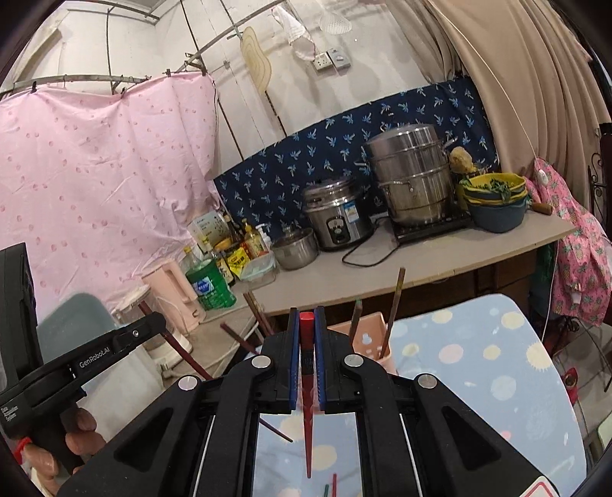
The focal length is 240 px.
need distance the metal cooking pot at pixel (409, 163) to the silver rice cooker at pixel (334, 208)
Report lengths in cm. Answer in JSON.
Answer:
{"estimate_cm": 32.3}
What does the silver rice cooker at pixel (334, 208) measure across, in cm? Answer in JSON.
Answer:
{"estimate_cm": 21.2}
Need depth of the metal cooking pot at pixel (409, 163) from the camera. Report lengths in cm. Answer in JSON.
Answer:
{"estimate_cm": 63.2}
